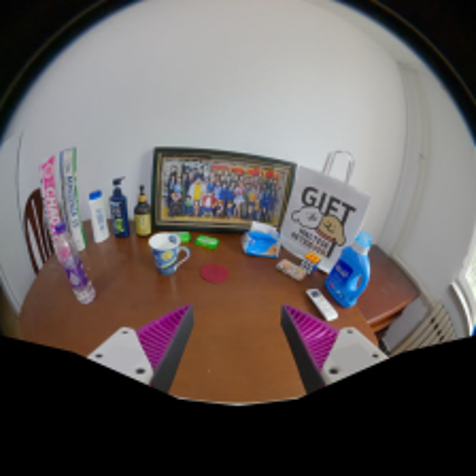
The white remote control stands 2.7 cm high.
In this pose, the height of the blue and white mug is 11.1 cm.
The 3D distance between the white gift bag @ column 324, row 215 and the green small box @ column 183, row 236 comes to 53.4 cm.
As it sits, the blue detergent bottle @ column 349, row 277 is 22.2 cm tall.
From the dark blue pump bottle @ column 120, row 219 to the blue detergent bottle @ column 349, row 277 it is 82.6 cm.
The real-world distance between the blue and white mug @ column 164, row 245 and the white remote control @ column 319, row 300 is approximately 50.4 cm.
